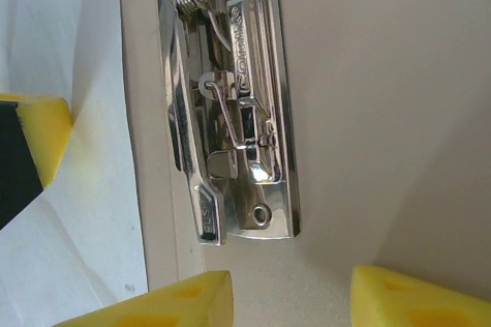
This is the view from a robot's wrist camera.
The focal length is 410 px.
Is the pixel column number of the tan leaf at pixel x=453, y=72 higher than that of the image's centre column?
yes
If a scanner bar swept this photo starting at its right side, which would it pass over sooner, the tan leaf at pixel x=453, y=72 or the clip at pixel x=227, y=72?
the tan leaf
